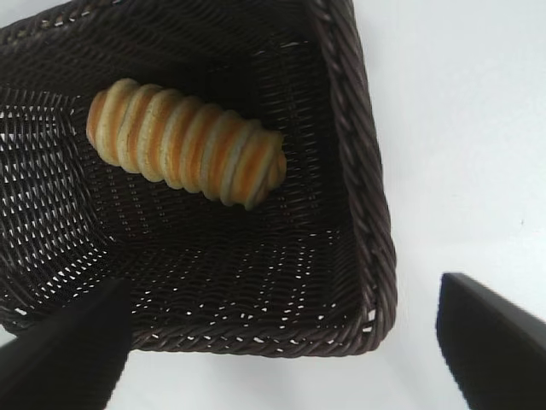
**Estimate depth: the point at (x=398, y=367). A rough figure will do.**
around 0.29 m

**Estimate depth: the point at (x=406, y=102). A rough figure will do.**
around 0.26 m

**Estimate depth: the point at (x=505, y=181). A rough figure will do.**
around 0.26 m

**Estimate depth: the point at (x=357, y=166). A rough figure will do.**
around 0.17 m

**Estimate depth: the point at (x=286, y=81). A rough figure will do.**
around 0.27 m

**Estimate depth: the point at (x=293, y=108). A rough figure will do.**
around 0.27 m

